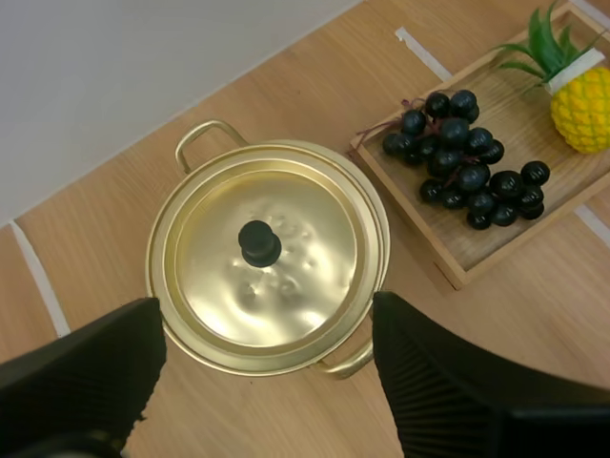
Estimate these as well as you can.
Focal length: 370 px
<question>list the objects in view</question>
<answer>lidded pot, grapes, toy pineapple, wooden tray, gripper fingers</answer>
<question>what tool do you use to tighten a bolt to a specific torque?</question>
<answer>a torque wrench</answer>
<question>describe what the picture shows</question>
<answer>A gripper is over a gold-colored pot with its lid on, next to a wooden tray of fake-looking fruit on a wood-grain surface.</answer>
<question>Please identify which of the black knob at x=258, y=242 and the grapes at x=466, y=156 is nearest the camera.</question>
<answer>The black knob.</answer>
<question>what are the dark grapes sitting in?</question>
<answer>a wooden tray</answer>
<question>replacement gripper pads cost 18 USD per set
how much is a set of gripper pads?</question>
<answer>18 USD</answer>
